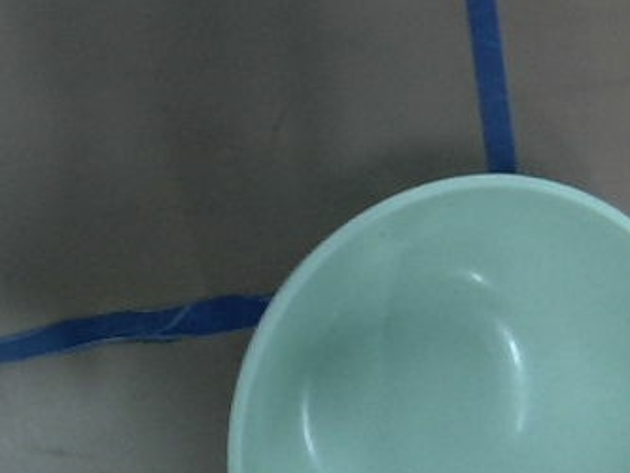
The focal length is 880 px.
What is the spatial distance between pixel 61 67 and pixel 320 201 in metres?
0.078

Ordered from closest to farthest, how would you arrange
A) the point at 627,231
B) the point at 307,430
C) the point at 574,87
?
the point at 627,231 → the point at 307,430 → the point at 574,87

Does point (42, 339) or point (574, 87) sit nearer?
point (42, 339)

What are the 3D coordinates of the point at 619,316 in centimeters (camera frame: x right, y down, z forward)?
(8.2, 2.2, 24.0)

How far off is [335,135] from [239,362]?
6.9 centimetres

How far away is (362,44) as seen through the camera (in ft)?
0.812

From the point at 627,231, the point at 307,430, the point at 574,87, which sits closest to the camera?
the point at 627,231

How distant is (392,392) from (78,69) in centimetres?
12.3

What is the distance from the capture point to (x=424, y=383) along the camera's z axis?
24.9 cm

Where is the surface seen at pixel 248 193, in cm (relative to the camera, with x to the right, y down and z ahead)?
(-1.8, -1.2, 24.0)

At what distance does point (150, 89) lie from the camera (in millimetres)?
233

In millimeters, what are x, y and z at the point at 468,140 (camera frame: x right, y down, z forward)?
(44, -27, 256)

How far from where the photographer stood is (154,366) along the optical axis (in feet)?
0.771

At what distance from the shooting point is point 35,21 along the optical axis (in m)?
0.225

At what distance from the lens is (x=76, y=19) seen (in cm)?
22.8

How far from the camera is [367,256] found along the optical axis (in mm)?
242

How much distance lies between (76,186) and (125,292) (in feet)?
0.101

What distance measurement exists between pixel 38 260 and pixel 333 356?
0.084 meters

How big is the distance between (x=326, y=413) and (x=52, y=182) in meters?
0.098

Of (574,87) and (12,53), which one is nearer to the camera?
(12,53)

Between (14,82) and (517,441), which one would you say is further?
(517,441)

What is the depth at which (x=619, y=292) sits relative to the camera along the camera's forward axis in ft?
0.774

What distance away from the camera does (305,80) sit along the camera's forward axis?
0.244 meters
